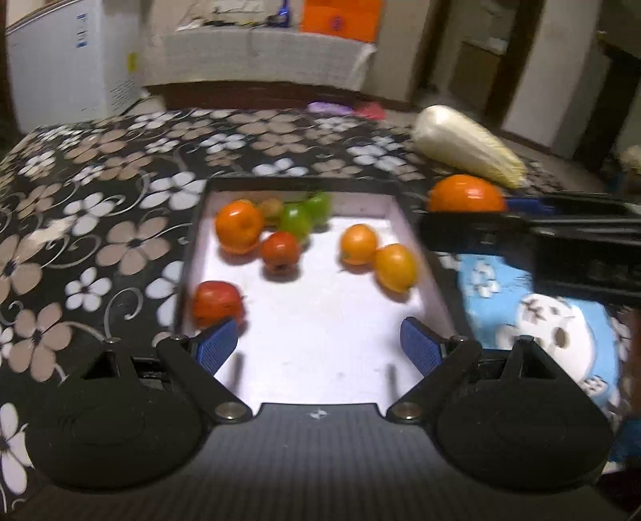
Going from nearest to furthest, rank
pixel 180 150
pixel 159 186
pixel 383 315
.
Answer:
pixel 383 315, pixel 159 186, pixel 180 150

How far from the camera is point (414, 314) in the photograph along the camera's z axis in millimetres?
216

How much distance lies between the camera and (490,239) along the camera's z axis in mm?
102

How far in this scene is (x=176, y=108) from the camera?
1.512 metres

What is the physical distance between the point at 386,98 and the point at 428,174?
1913 millimetres

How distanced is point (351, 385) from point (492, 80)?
3184 mm

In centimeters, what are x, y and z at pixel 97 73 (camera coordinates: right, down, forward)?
(-118.0, -94.7, 103.7)

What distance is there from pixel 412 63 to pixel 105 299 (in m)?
2.262

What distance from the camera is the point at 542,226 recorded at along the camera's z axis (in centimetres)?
7.9

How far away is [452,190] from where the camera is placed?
0.131 meters

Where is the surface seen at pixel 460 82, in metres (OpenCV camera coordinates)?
(1.600, -1.923, 2.725)

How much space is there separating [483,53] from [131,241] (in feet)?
11.197

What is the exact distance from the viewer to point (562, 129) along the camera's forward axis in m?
2.175

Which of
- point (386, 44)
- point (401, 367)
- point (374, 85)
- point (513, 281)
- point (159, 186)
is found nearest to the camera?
point (401, 367)

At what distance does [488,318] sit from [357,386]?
0.131m

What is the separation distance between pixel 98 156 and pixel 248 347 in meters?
0.348

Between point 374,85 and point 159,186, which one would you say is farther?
point 374,85

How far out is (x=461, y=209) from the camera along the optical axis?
12.6cm

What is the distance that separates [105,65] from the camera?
1056 millimetres

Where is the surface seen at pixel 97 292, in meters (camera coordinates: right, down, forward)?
(-0.173, 0.032, 0.185)

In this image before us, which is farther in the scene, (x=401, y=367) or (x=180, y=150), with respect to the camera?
(x=180, y=150)

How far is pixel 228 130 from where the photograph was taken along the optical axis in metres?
0.394

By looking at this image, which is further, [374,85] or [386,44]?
[374,85]
